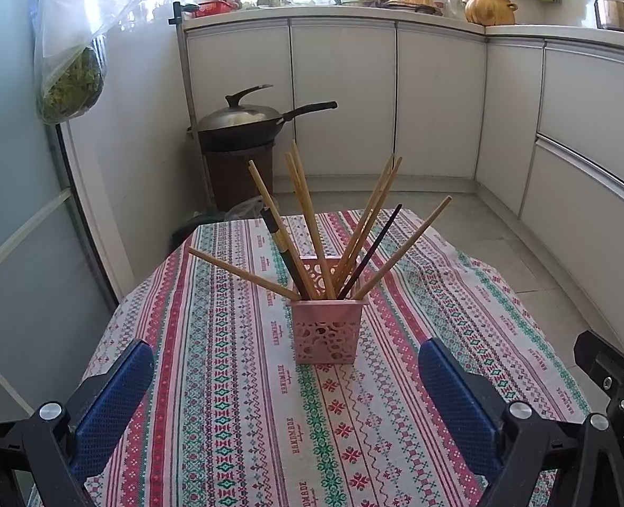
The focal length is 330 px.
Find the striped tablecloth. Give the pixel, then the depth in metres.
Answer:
(235, 436), 0.276 metres

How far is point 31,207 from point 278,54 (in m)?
1.046

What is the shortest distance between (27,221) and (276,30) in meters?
1.082

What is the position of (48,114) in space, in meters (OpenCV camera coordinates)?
(-0.270, -0.146, 0.233)

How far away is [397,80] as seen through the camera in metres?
1.108

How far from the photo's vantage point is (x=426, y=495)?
0.219 metres

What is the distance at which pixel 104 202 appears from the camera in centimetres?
44.0

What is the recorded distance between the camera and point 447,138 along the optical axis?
1.239m

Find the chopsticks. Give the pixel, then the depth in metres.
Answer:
(315,229), 0.333 metres

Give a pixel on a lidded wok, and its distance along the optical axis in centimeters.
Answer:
(243, 121), 91.3 centimeters

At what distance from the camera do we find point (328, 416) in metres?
0.299

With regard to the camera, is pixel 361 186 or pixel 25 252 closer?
pixel 25 252

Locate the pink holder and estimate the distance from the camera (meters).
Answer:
(326, 330), 0.324 meters

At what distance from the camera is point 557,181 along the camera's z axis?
0.779 metres

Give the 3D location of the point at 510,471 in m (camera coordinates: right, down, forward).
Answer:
(0.043, 0.045, 0.048)

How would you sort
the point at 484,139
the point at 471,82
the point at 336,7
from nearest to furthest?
the point at 336,7 → the point at 471,82 → the point at 484,139

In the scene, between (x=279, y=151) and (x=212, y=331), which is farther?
(x=279, y=151)

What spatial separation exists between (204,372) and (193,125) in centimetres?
76.0

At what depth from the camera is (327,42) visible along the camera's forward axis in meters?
1.028

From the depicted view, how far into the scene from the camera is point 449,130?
1.218 m

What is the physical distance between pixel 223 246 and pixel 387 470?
444 mm
